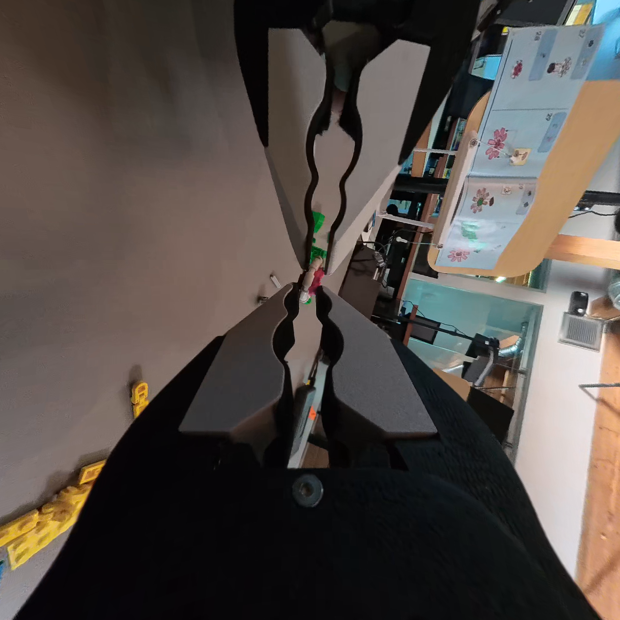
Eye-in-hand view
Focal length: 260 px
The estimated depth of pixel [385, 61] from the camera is 10.3 cm.
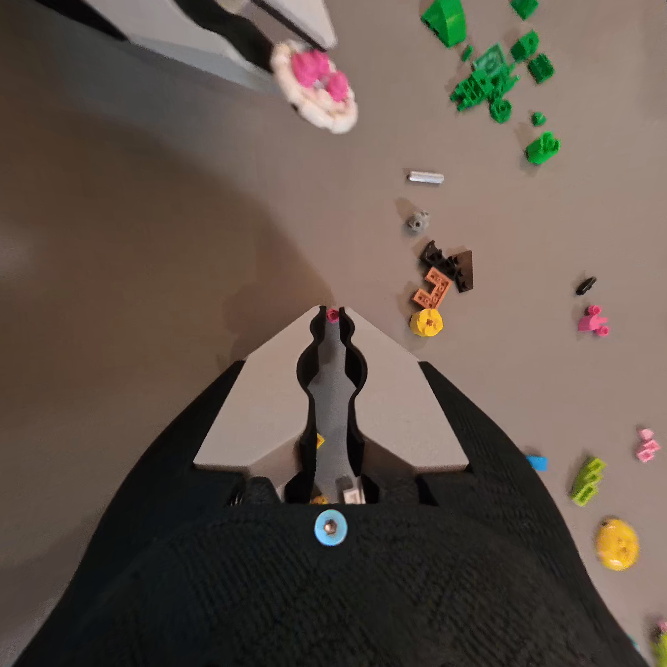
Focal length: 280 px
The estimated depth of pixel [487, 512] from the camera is 5.6 cm.
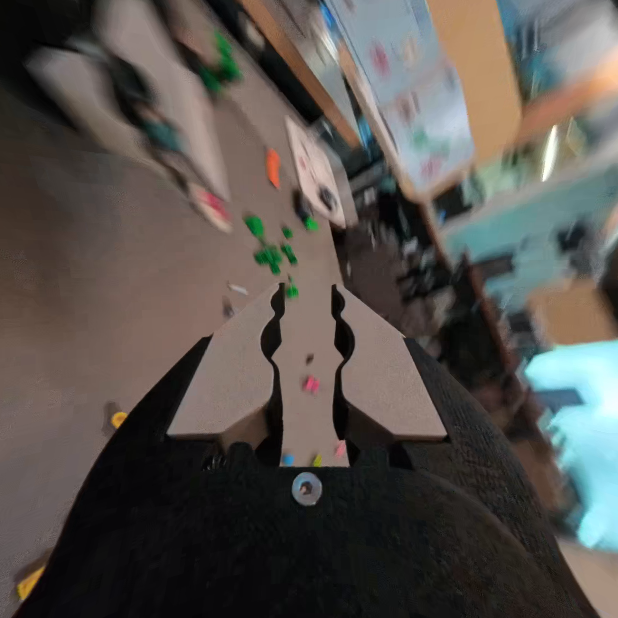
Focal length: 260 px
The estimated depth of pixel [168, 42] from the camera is 13.2 cm.
